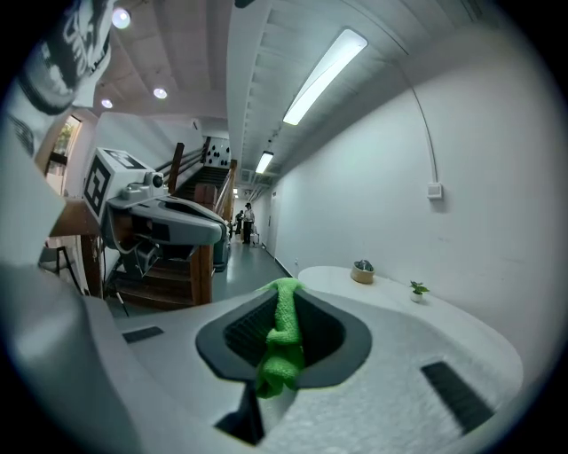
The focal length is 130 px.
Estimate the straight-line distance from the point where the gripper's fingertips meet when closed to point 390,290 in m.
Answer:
0.855

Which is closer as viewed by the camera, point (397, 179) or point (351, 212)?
point (397, 179)

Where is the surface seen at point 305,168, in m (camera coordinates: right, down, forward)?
(0.366, -0.972, 2.242)

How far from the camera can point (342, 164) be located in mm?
1363

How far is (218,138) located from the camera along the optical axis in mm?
5008

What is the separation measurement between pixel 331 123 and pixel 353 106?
0.442m

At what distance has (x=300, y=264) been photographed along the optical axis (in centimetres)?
205.9

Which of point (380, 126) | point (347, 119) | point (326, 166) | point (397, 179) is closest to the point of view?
point (397, 179)

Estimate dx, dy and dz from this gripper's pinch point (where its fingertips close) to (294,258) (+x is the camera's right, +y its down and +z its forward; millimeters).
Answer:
(170, 581, 2205)

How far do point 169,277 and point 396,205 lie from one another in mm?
2278

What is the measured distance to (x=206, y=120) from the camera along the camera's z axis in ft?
12.330

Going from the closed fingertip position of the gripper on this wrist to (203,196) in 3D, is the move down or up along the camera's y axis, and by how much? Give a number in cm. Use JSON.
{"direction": "up", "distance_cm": 27.3}

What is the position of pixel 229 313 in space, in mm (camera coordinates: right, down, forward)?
(-31, 51, 63)

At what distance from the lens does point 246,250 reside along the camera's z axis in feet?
13.036

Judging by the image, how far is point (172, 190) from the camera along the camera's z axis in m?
2.555

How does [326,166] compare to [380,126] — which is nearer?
[380,126]

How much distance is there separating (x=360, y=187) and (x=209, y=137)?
245.40 inches

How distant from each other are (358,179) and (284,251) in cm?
209.7

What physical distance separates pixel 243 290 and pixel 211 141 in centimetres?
612.6

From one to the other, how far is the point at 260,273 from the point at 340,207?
1.929m

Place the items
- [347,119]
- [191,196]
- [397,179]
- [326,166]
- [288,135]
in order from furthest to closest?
[191,196]
[288,135]
[326,166]
[347,119]
[397,179]

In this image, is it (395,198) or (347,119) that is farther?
(347,119)

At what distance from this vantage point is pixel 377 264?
0.871 metres

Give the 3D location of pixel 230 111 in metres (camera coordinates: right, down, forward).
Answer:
(-0.731, -1.495, 1.398)

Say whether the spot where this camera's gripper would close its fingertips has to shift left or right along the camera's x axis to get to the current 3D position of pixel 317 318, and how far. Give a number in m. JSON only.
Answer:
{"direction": "right", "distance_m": 0.028}

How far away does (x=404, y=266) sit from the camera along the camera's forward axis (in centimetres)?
67.6

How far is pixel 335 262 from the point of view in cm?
132.6
